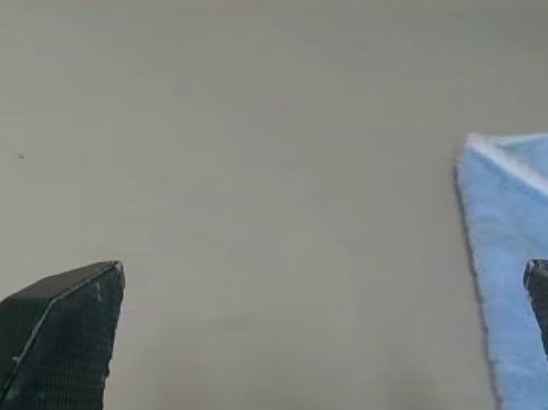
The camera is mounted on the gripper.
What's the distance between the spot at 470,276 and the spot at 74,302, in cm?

20.6 centimetres or so.

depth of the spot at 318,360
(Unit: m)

I'd say 0.199 metres.

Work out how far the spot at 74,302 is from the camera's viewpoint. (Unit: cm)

About 8.1 centimetres.

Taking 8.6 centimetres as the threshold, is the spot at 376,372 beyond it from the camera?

yes

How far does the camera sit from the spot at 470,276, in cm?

Roughly 25.3 centimetres from the viewpoint.

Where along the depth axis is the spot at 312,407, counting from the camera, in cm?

About 18.2 centimetres.

